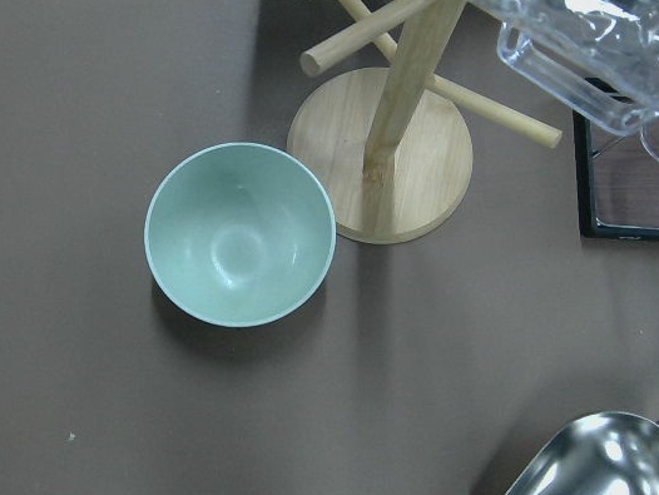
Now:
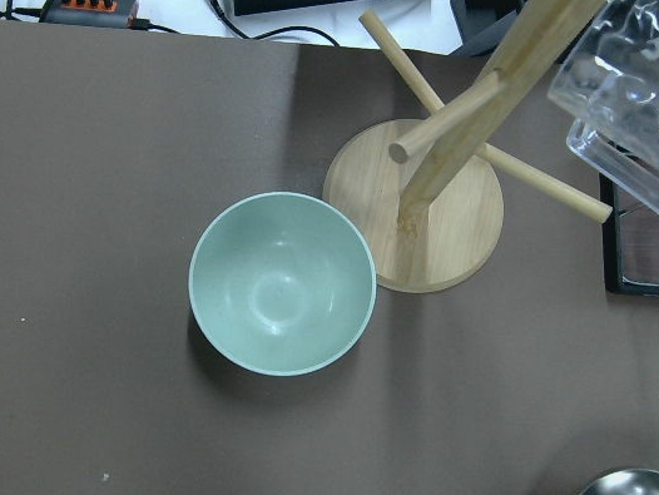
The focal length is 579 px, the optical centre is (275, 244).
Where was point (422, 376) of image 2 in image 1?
[391, 327]
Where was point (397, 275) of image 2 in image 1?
[364, 226]
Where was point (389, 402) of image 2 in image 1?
[357, 354]
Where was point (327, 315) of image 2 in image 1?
[291, 267]
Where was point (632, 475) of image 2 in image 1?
[607, 420]
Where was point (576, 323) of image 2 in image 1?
[550, 269]
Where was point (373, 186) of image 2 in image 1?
[338, 136]
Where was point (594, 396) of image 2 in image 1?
[569, 342]
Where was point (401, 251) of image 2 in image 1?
[367, 201]
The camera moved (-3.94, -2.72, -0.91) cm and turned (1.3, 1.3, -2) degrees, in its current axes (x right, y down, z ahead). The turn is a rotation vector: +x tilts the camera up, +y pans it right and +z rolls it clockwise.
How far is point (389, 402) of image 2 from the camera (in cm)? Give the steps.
Same point in image 1: (357, 354)
Lens distortion: small
Corrected for the turn = (357, 354) rotated by (-1.3, -1.3, 2) degrees = (340, 370)
Disparity in x = 340 − 389 = -49 px
Pixels from centre = 340 − 275 = 65 px
Depth = (focal length × move right − pixels from centre × move ahead) / disparity = (579 × (-3.94) − 65 × (-0.91)) / (-49) = (-2281.26 − (-59.15)) / (-49) = -2222.11 / (-49) = 45.3 cm
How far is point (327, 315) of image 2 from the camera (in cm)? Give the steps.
Same point in image 1: (291, 267)
Lens distortion: small
Corrected for the turn = (291, 267) rotated by (-1.3, -1.3, 2) degrees = (277, 280)
Disparity in x = 277 − 327 = -50 px
Pixels from centre = 277 − 275 = 2 px
Depth = (focal length × move right − pixels from centre × move ahead) / disparity = (579 × (-3.94) − 2 × (-0.91)) / (-50) = (-2281.26 − (-1.82)) / (-50) = -2279.44 / (-50) = 45.6 cm
